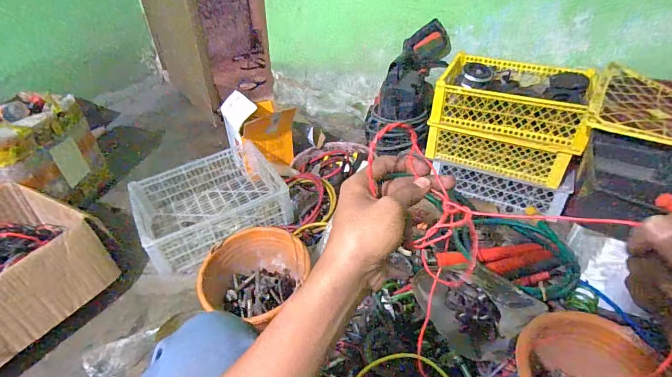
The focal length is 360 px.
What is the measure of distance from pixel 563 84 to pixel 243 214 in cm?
102.3

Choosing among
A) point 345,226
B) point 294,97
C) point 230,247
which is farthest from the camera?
point 294,97

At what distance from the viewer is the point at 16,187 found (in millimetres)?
980

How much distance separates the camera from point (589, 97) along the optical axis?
3.054 feet

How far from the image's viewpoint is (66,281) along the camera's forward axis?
0.855 m

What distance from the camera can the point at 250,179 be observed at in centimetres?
126.1

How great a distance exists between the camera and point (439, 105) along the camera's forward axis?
1.077 m

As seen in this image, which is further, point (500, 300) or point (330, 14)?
point (330, 14)

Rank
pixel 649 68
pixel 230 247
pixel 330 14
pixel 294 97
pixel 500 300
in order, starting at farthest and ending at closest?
1. pixel 294 97
2. pixel 330 14
3. pixel 649 68
4. pixel 230 247
5. pixel 500 300

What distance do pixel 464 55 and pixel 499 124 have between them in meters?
0.336

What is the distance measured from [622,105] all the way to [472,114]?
13.79 inches

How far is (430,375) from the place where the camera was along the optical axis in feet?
2.357

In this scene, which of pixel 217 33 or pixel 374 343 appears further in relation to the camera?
pixel 217 33

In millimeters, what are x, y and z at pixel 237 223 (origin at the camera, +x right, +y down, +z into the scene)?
(-296, 105, 1087)

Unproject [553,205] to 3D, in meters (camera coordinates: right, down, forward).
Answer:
(0.651, 0.052, 1.087)

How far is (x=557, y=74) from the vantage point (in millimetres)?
1114

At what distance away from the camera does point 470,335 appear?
2.574ft

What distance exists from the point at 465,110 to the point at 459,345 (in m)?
0.638

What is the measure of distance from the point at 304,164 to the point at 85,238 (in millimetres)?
717

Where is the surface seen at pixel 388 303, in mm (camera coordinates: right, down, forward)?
(120, 267, 839)

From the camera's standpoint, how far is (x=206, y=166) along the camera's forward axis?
1.214 meters

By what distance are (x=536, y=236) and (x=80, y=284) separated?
117.8 centimetres

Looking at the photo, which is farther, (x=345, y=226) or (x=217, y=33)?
(x=217, y=33)
